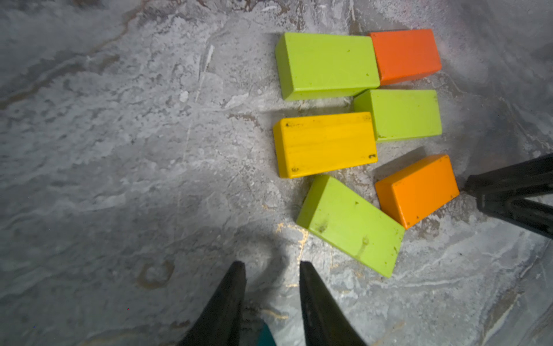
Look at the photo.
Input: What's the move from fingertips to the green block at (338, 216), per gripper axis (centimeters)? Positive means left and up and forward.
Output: [-3.4, +2.1, +1.4]
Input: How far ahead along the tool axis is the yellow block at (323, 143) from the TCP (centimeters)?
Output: 3.2
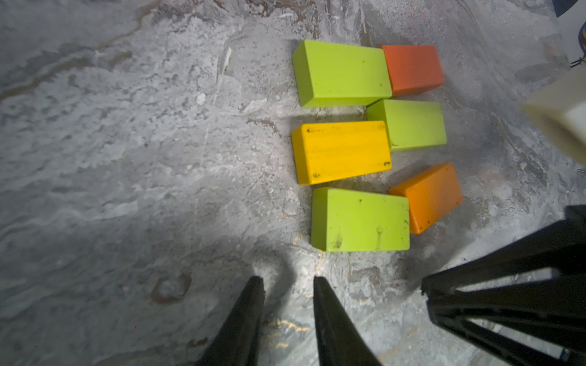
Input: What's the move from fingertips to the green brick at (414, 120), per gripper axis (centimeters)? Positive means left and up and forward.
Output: [-8.0, +5.7, +6.9]
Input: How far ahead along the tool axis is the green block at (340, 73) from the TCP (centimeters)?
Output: 6.0
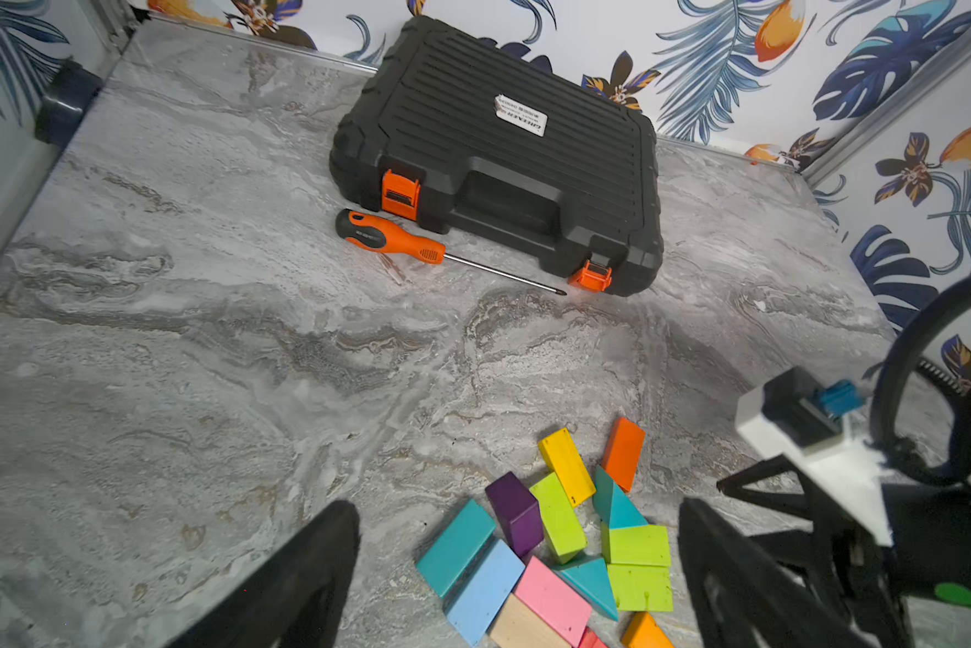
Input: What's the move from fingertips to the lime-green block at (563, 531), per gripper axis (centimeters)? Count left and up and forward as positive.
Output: [-3.7, -21.2, +14.2]
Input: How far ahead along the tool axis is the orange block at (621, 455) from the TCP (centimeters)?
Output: 20.0
